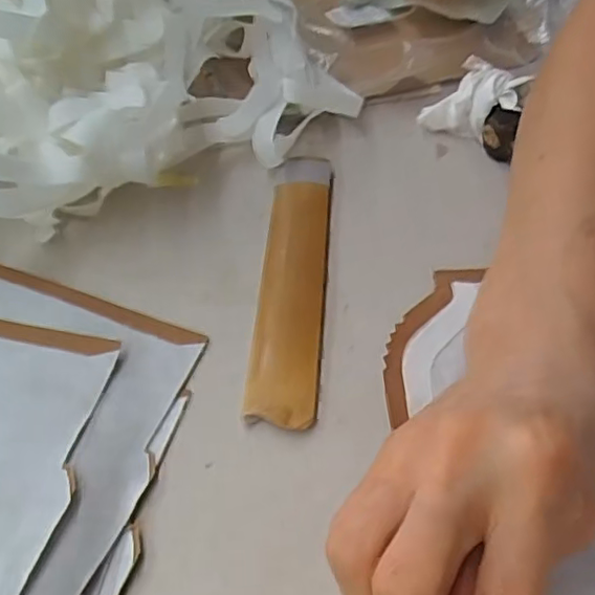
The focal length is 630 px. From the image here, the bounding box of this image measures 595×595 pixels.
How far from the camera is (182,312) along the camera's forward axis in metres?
0.30

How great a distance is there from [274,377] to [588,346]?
0.402 ft

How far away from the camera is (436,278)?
12.23 inches

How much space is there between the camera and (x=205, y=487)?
0.797 ft

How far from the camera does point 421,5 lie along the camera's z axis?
45.8 centimetres

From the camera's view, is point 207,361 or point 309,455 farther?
point 207,361

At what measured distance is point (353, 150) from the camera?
385 mm

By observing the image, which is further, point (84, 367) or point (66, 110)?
point (66, 110)

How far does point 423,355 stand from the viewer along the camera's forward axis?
10.90 inches

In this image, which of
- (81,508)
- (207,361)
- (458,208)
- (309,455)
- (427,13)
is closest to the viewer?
(81,508)

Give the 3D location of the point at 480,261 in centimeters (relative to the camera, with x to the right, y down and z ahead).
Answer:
(9.3, -1.8, 31.7)

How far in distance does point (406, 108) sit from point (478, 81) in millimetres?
50

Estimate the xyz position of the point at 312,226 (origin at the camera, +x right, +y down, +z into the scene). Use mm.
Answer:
(8, -37, 327)

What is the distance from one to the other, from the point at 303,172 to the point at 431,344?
0.14 metres

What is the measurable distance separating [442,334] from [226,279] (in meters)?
0.11

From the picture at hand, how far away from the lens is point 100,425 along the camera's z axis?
250 millimetres

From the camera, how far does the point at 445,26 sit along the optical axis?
0.44 meters

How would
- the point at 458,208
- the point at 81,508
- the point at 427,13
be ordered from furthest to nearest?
the point at 427,13 → the point at 458,208 → the point at 81,508

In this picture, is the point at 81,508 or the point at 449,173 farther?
the point at 449,173

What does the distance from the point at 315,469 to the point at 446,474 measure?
3.08 inches

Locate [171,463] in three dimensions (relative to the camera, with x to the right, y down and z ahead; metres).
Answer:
(-0.050, 0.066, 0.248)

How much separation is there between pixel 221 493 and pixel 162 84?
218 mm

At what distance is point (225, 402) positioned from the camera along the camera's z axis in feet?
0.88
